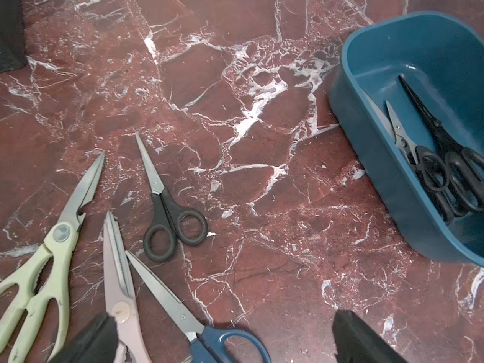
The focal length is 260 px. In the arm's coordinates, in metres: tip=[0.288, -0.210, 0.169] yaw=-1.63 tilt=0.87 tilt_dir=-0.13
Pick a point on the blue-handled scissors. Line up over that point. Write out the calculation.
Blue-handled scissors: pixel (208, 339)
Spot straight below the gripper: (212, 302)
Offset right in the picture ~ -0.003 m
Offset up in the picture ~ -0.026 m
Picture right, in the arm's axes = (cos(yaw), sin(yaw)) = (cos(-1.63), sin(-1.63)) = (-0.059, -0.998)
Picture up, in the arm's axes = (-sin(yaw), cos(yaw)) = (0.998, -0.059)
Move = offset right * picture right + offset up * picture up = -0.003 * (-0.059, -0.998) + (-0.026) * (0.998, -0.059) = (-0.026, 0.005) m
Goal = tip + move = (0.288, -0.210) + (-0.026, 0.005) = (0.262, -0.205) m
Length of the move = sqrt((-0.026)**2 + 0.005**2) = 0.026 m
Lined up before the move (within 0.02 m)? 0.026 >= 0.02, so no
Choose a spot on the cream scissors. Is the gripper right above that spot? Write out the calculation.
Cream scissors: pixel (60, 241)
Spot straight below the gripper: (212, 302)
Offset right in the picture ~ -0.145 m
Offset up in the picture ~ 0.050 m
Picture right, in the arm's axes = (cos(yaw), sin(yaw)) = (cos(-1.63), sin(-1.63)) = (-0.059, -0.998)
Picture up, in the arm's axes = (-sin(yaw), cos(yaw)) = (0.998, -0.059)
Move = offset right * picture right + offset up * picture up = -0.145 * (-0.059, -0.998) + 0.050 * (0.998, -0.059) = (0.058, 0.142) m
Goal = tip + move = (0.288, -0.210) + (0.058, 0.142) = (0.346, -0.068) m
Length of the move = sqrt(0.058**2 + 0.142**2) = 0.153 m
Lined up (within 0.02 m)? 0.153 >= 0.02, so no
